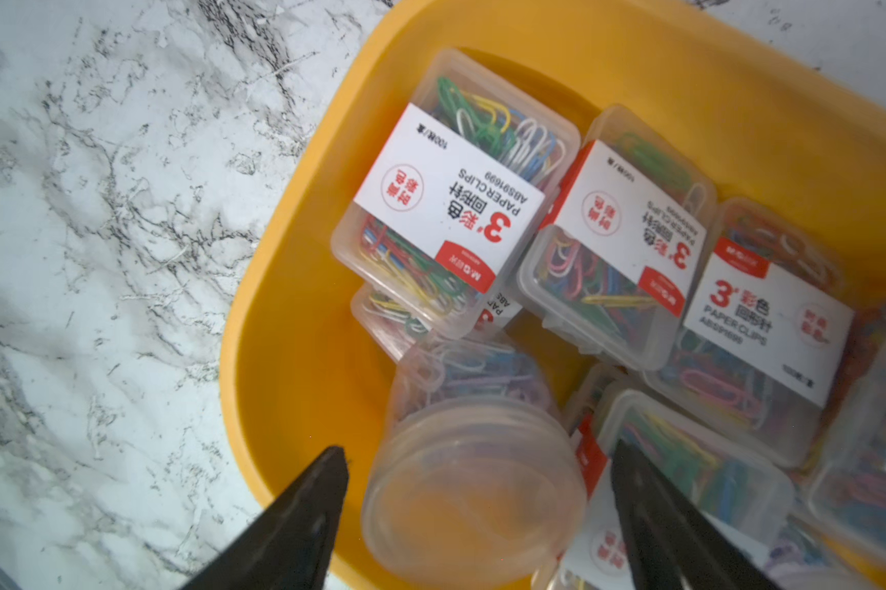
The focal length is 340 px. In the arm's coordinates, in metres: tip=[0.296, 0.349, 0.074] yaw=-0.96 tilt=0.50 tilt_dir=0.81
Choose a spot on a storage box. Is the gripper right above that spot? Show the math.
Storage box: pixel (298, 348)
Going straight down, the gripper lands at: (481, 469)
Gap right in the image: about -0.061 m
Gap up in the image: about 0.028 m
Image right, in the arm's axes = (cos(yaw), sin(yaw)) = (cos(-0.96), sin(-0.96)) = (0.574, -0.819)
Image up, in the arm's axes = (-sin(yaw), cos(yaw)) = (0.819, 0.574)
Move = gap right * image right + gap up * image up = -0.061 * (0.574, -0.819) + 0.028 * (0.819, 0.574) = (-0.012, 0.066) m
Target = tip + move = (0.296, 0.349) + (-0.012, 0.066) = (0.284, 0.415) m
Distance to move = sqrt((-0.012)^2 + 0.066^2) = 0.067 m
Lined up (within 0.02 m)? 0.067 >= 0.02, so no
